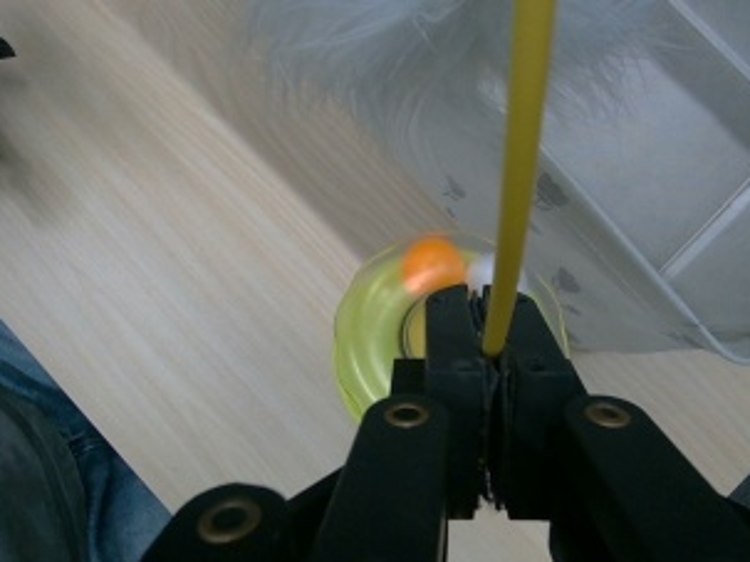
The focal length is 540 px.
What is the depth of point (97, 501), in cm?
45.4
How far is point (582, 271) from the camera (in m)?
0.291
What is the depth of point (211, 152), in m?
0.439
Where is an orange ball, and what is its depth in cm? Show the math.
Location: (434, 263)
Endpoints: (403, 272), (460, 255)
Span in the image = sqrt((460 - 403)**2 + (272 - 255)**2) = 59 px
Actual span ~ 1.8 cm
Depth = focal length * actual span / span in the image = 540 * 1.8 / 59 = 16.5 cm
